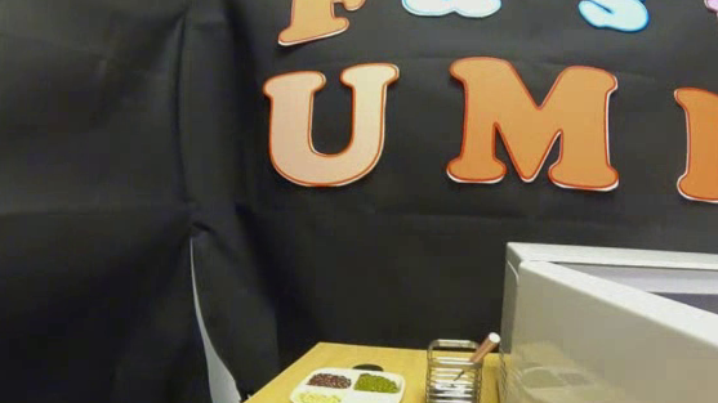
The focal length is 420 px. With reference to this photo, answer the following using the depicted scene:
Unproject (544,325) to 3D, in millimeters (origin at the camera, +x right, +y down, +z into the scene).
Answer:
(152, 112, 298)

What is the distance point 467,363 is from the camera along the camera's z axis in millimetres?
485

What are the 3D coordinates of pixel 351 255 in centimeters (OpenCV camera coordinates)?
(-1.8, 13.1, 88.2)

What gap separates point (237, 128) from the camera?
103.0 centimetres

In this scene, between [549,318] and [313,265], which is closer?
[549,318]

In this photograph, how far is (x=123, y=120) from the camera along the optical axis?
82.6 cm

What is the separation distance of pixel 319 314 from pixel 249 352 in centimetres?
27.6

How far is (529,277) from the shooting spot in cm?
33.9

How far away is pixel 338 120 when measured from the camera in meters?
0.900

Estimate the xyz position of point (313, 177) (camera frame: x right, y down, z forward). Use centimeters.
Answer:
(-10.0, -6.3, 90.8)

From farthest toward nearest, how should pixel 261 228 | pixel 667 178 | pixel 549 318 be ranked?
pixel 261 228, pixel 667 178, pixel 549 318

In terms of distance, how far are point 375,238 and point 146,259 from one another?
0.516 meters

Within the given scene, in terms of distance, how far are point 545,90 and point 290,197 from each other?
61.9 cm

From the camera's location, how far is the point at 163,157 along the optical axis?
0.949 m

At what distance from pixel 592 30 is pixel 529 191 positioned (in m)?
0.487

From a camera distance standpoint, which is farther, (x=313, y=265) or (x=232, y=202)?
(x=232, y=202)

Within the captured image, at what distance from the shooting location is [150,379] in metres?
0.752

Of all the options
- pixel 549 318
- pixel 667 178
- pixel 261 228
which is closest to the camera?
pixel 549 318

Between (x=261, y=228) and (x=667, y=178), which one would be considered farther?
(x=261, y=228)

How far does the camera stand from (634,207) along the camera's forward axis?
0.727 m

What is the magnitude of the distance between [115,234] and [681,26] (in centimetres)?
142.7

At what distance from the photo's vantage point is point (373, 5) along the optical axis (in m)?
0.924

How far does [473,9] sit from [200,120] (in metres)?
0.740
